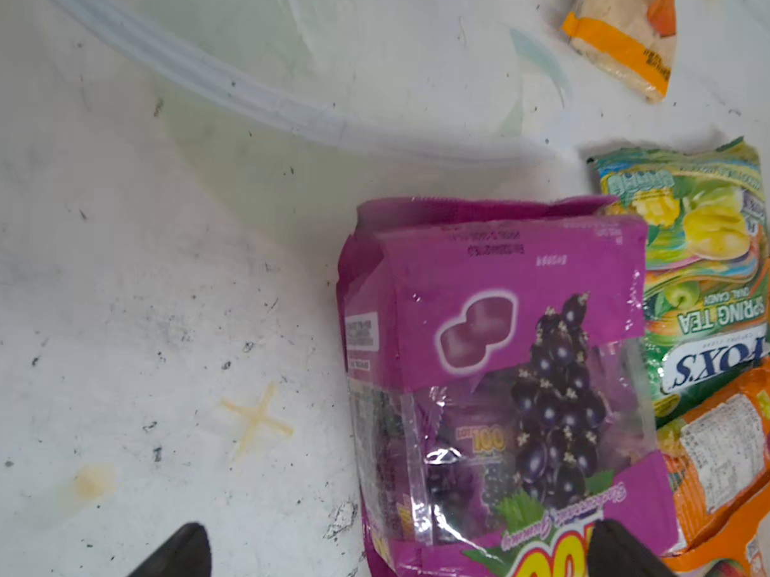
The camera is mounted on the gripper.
Destination is the yellow-orange packet at <737, 437>. Moving the magenta snack packet at <492, 302> there: closer to the camera or farther from the camera?
Answer: farther
To bring the magenta snack packet at <492, 302> to the green packet at <694, 194>, is the motion to the right or to the left in the image?
Answer: right
Determine if the yellow-orange packet at <737, 437> sits right or left of the magenta snack packet at <492, 302> in the picture.
Answer: right
